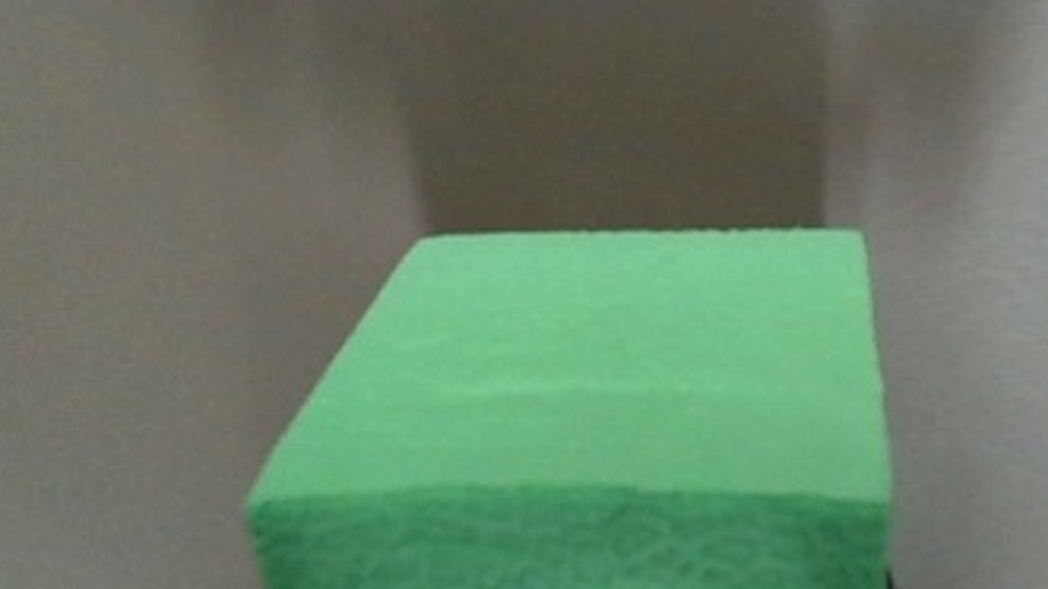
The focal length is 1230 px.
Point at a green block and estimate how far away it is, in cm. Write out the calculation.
Position in the image: (568, 514)
Edge pixels: (264, 571), (884, 571)
Size in pixels = 884 - 264 = 620 px
True size ~ 5.7 cm
Distance = focal length * true size / size in pixels = 1230 * 5.7 / 620 = 11.3 cm
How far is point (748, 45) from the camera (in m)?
0.196
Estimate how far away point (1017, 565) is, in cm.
21.5
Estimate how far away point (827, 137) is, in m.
0.198
